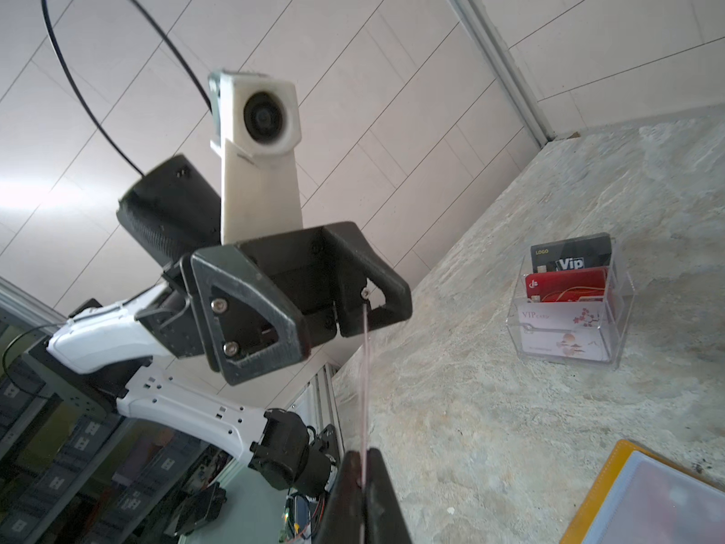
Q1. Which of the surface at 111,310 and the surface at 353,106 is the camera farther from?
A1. surface at 353,106

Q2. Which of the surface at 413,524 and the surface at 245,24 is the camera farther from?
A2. surface at 245,24

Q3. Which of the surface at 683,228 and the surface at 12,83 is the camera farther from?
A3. surface at 12,83

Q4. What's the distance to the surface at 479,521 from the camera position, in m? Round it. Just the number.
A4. 0.30

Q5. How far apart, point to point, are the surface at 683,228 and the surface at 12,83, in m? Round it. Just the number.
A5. 1.05

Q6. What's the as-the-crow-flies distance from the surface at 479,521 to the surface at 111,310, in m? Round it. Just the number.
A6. 0.43

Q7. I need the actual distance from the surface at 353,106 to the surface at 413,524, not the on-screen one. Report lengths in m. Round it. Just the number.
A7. 0.70

